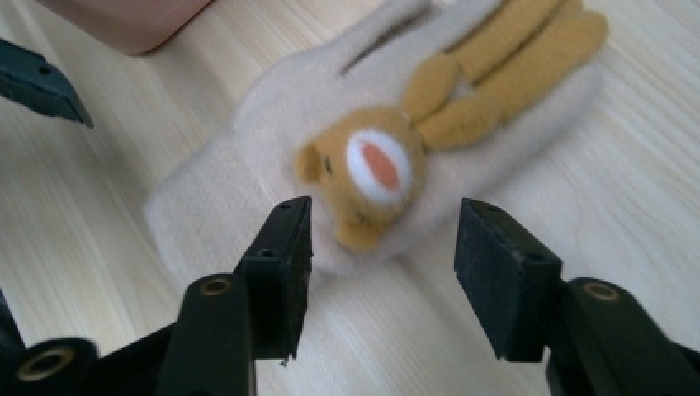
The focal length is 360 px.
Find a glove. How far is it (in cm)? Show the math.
Location: (210, 205)
Edge pixels: (162, 257), (507, 62)
Apparent span = sqrt((507 - 162)^2 + (257 - 62)^2) = 396 px
Actual span ≈ 16.2 cm
Distance = focal length * actual span / apparent span = 360 * 16.2 / 396 = 14.7 cm
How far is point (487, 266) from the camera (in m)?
0.083
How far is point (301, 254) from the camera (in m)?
0.084
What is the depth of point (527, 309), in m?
0.071
